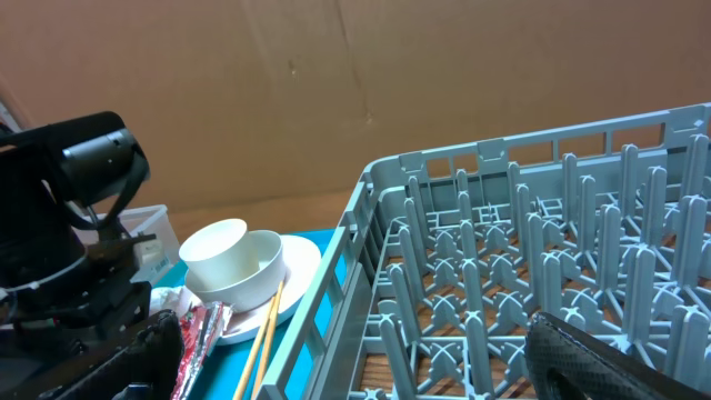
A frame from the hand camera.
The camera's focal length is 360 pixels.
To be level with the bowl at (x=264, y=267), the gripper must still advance 0.250 meters.
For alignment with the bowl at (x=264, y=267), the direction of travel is left.
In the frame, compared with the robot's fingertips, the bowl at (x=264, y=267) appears higher.
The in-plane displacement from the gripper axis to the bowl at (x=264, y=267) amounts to 0.096 meters left and 0.157 meters down.
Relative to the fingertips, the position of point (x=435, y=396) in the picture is lower.
